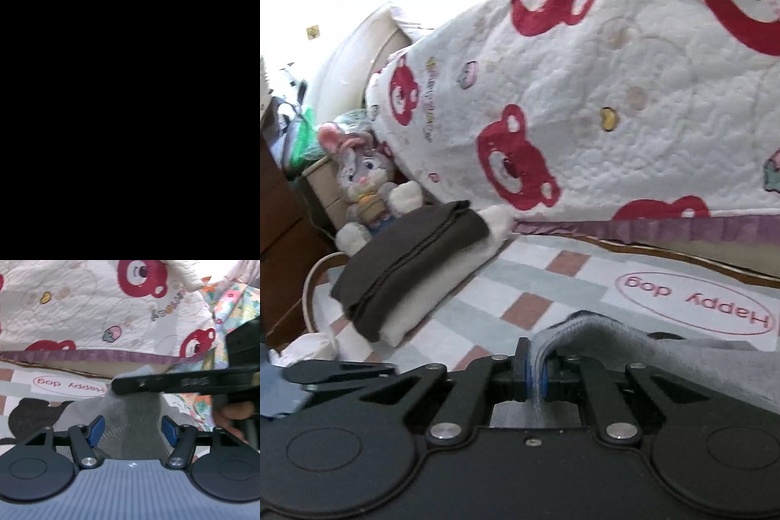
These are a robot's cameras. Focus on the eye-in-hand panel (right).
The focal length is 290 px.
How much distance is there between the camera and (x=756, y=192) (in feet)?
1.041

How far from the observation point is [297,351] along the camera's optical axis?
0.488 m

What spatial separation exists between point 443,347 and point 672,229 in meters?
0.454

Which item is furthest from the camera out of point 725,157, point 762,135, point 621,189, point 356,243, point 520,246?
point 356,243

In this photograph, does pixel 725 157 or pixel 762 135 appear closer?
pixel 762 135

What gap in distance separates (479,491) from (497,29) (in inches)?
25.63

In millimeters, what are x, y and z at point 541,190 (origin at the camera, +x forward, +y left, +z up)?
(635, -47, 153)

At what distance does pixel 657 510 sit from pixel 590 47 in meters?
0.503

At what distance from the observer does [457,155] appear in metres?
0.753

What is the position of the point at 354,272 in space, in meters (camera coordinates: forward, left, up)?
(0.559, 0.350, -0.023)

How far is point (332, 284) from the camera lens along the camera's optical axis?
2.384 ft

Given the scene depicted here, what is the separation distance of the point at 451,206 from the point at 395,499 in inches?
23.72

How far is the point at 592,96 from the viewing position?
1.370 ft

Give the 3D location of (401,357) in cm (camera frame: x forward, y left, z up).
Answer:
(49.9, 22.3, -18.0)

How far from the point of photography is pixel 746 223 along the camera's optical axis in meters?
0.351

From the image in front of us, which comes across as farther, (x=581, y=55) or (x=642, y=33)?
(x=581, y=55)

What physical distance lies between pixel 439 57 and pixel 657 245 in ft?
2.222

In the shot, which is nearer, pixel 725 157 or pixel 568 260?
pixel 725 157

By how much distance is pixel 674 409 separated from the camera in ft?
0.194

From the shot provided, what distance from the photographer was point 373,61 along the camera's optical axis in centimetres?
101.6

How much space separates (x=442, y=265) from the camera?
566mm

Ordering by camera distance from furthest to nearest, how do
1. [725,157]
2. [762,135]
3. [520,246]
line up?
[520,246]
[725,157]
[762,135]

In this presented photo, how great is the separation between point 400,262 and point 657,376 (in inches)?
20.11
